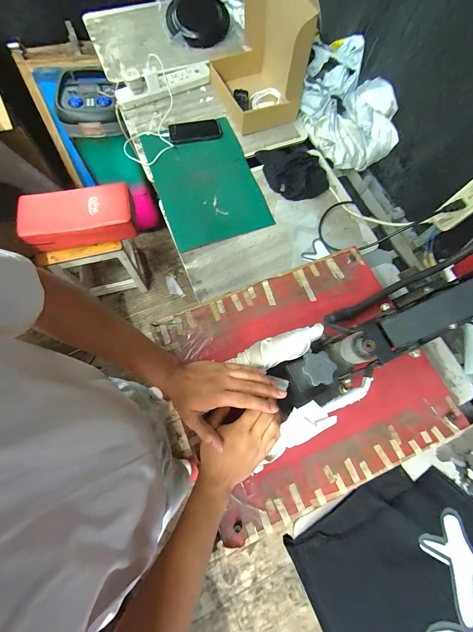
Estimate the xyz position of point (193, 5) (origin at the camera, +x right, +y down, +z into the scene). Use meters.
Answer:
(-0.156, -1.134, 0.971)

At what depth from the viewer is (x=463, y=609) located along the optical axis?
52.5cm

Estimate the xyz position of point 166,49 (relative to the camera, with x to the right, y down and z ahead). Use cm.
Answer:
(-26.2, -99.9, 99.7)

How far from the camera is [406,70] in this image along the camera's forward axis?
0.707 metres

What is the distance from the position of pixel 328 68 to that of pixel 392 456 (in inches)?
40.66

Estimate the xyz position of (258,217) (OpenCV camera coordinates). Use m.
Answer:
(0.067, -0.296, 0.795)

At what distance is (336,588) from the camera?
554 millimetres

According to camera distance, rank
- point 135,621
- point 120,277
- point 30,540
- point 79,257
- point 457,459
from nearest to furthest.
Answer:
point 30,540 < point 135,621 < point 457,459 < point 79,257 < point 120,277

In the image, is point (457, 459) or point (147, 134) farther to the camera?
point (147, 134)

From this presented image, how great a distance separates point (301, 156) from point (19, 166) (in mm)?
1320

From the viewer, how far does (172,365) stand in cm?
41.0

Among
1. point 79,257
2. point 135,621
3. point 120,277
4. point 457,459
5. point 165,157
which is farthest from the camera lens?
point 120,277

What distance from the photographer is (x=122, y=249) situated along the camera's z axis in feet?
3.618

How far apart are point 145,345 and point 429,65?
36.92 inches

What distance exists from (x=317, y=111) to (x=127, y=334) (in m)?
0.935

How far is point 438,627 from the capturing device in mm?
524

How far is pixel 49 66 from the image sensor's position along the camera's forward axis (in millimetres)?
1181

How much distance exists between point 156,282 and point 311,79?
113.7cm

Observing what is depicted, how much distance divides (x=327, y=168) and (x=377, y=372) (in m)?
0.690

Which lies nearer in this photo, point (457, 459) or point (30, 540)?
point (30, 540)

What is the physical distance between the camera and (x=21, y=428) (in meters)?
0.207

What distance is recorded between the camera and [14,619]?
0.529ft

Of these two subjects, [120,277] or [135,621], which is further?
[120,277]
